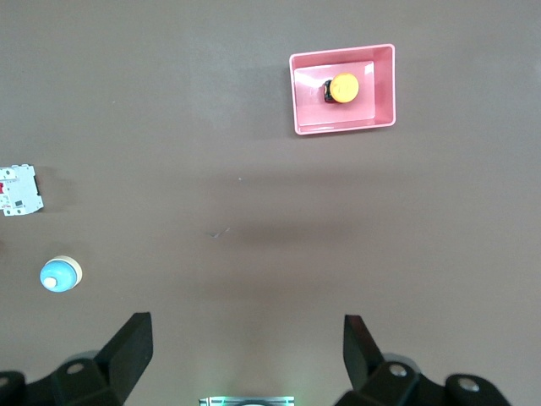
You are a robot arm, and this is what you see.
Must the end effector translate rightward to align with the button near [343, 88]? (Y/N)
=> Y
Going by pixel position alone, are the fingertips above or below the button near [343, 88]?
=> Below.
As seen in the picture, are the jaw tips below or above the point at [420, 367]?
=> Above.
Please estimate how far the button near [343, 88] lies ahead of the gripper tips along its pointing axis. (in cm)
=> 30.2 cm forward.
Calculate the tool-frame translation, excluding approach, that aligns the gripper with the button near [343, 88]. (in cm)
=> 11.0 cm right, 18.4 cm up.
